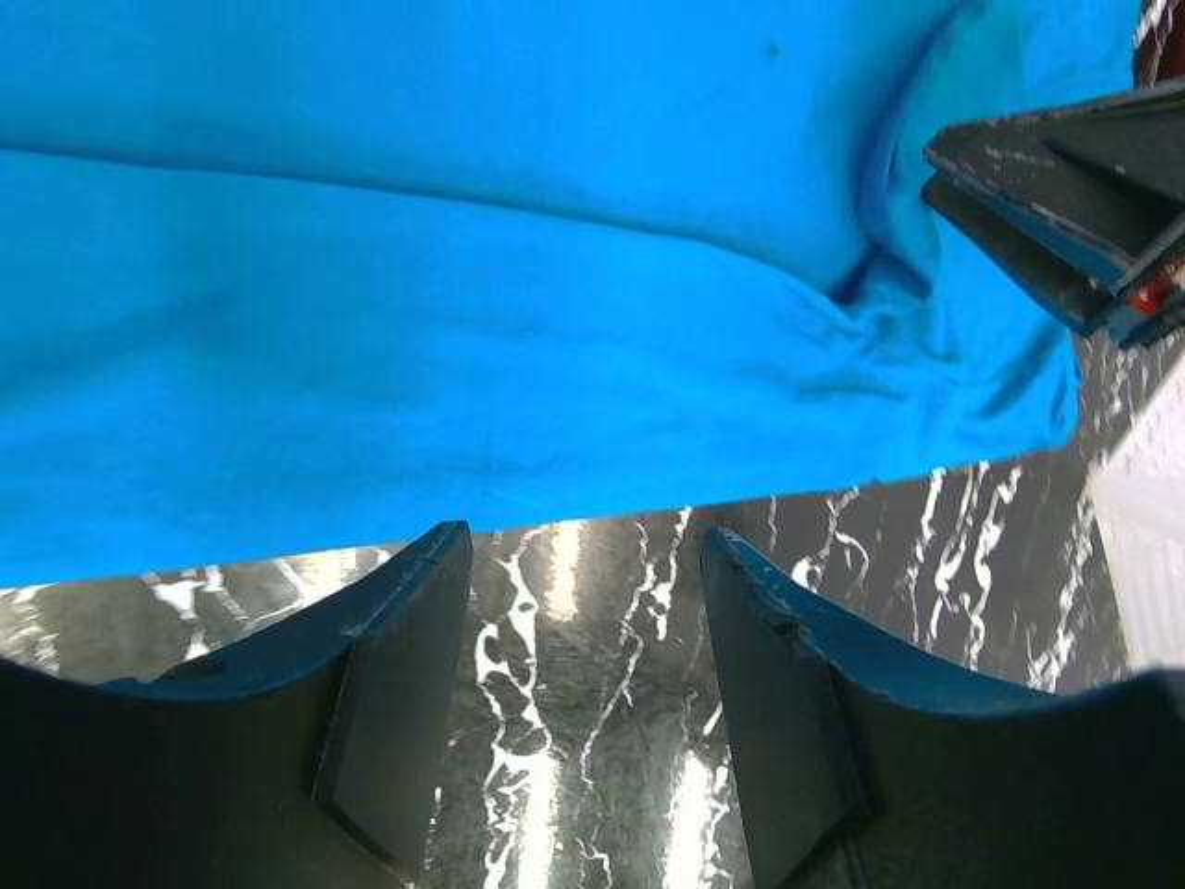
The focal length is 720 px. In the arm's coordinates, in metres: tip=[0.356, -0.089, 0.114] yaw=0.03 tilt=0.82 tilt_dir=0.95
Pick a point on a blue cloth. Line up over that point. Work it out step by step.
Blue cloth: at (360, 273)
Spot straight below the gripper: (419, 447)
Offset right in the image: about -0.015 m
Offset up in the image: about 0.054 m
Image right, in the arm's axes = (cos(yaw), sin(yaw)) = (cos(0.03), sin(0.03)) = (1.000, 0.030)
Image up, in the arm's axes = (-sin(yaw), cos(yaw)) = (-0.030, 1.000)
Move = offset right * image right + offset up * image up = -0.015 * (1.000, 0.030) + 0.054 * (-0.030, 1.000) = (-0.017, 0.054) m
Goal = tip + move = (0.356, -0.089) + (-0.017, 0.054) = (0.339, -0.035) m
Distance to move = sqrt((-0.017)^2 + 0.054^2) = 0.057 m
Lined up to begin with (within 0.02 m)? 0.057 >= 0.02, so no
